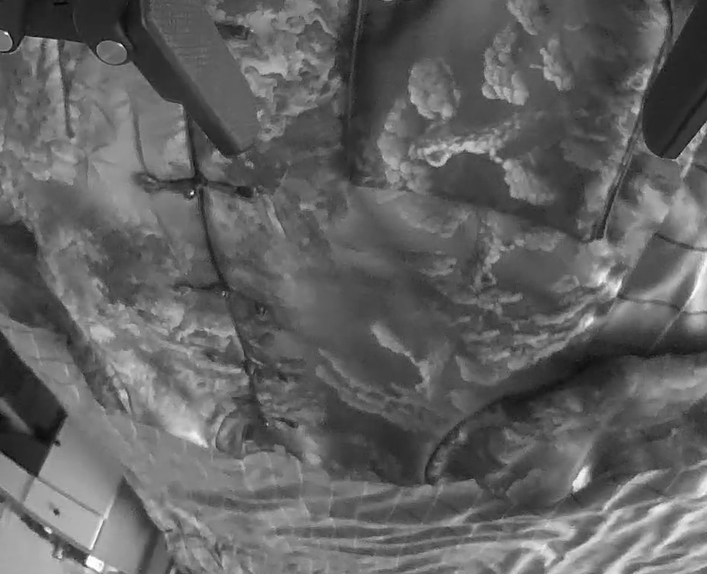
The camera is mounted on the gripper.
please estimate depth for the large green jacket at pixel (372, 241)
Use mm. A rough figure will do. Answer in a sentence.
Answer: The large green jacket at pixel (372, 241) lies at roughly 261 millimetres from the camera.
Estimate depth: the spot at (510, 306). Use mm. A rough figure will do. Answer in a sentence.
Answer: The spot at (510, 306) has a depth from the camera of 261 millimetres.
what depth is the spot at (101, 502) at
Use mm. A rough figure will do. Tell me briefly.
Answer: The depth of the spot at (101, 502) is 1451 millimetres.
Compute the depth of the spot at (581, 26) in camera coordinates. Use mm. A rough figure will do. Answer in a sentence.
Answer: From where the picture was taken, the spot at (581, 26) is about 150 millimetres away.
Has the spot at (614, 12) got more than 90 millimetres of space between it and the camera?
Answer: Yes
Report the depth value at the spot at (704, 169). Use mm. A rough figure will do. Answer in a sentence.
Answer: In camera coordinates, the spot at (704, 169) has a depth of 185 millimetres.
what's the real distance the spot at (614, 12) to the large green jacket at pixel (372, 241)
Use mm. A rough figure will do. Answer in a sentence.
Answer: A straight line from the spot at (614, 12) to the large green jacket at pixel (372, 241) would be 173 millimetres long.
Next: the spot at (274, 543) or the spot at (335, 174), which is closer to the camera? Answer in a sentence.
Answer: Of the spot at (274, 543) and the spot at (335, 174), nearest the camera position is the spot at (335, 174).
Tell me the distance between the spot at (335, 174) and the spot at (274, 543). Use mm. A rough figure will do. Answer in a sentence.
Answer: The distance separating the spot at (335, 174) and the spot at (274, 543) is roughly 1112 millimetres.
